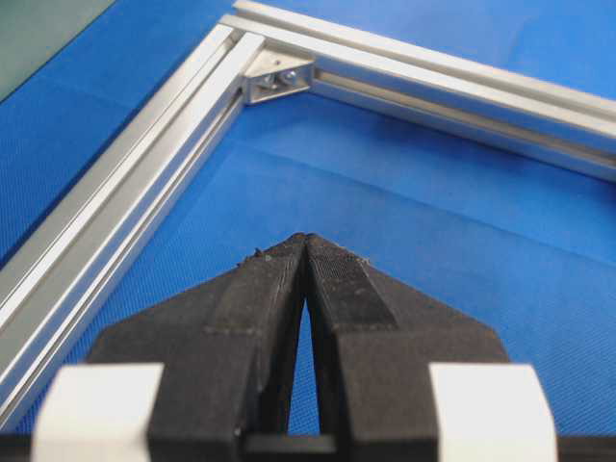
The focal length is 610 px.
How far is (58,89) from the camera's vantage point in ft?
1.081

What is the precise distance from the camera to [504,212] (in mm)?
288

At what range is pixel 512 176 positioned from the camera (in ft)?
0.996

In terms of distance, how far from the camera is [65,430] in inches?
2.43

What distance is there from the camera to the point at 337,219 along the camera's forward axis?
0.280m

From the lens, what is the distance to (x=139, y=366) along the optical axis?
0.069m

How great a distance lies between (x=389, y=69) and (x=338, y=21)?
0.096 m

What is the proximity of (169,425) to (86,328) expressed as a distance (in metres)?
0.193

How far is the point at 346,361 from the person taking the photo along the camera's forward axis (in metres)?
0.070

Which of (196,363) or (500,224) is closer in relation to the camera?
(196,363)

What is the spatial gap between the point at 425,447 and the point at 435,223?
0.746 ft

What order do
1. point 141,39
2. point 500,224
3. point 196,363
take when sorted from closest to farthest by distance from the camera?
point 196,363 < point 500,224 < point 141,39

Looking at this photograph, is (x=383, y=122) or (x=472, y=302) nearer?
(x=472, y=302)

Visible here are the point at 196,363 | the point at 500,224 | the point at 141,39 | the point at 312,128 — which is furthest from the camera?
the point at 141,39

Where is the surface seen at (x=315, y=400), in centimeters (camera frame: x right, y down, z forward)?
(0.7, 6.4, 22.5)

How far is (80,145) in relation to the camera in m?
0.303

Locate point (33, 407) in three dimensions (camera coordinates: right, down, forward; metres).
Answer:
(-0.096, 0.066, 0.221)

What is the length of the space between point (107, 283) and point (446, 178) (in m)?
0.165

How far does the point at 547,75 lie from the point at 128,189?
0.251 m

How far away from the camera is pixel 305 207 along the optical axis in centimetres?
28.4

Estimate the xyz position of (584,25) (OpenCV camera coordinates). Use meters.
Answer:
(0.187, -0.131, 0.397)

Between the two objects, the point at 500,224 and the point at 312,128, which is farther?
the point at 312,128
